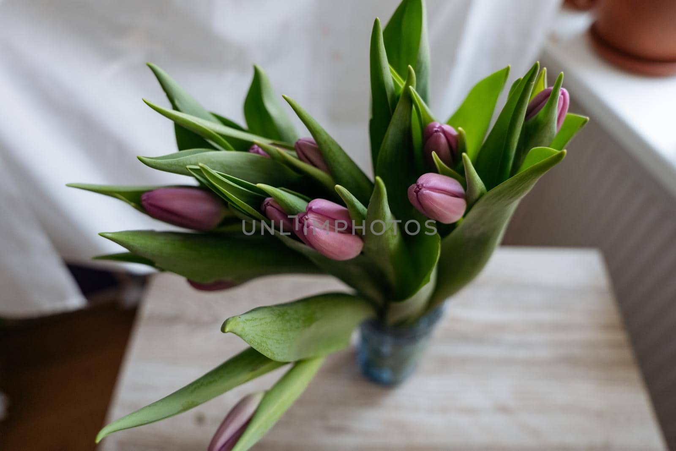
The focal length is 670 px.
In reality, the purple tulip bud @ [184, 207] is 2.6 cm wide.
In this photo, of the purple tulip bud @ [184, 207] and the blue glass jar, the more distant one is the blue glass jar.
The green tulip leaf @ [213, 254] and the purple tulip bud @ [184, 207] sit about 3.8 cm from each other.
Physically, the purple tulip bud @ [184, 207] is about 5.5 cm in length.
